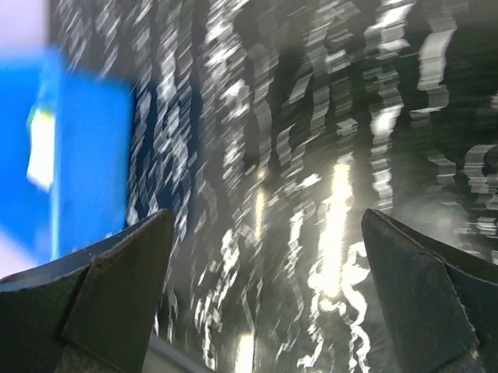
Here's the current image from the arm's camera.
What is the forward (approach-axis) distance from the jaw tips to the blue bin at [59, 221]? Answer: 0.158 m
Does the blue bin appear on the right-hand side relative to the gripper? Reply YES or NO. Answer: NO
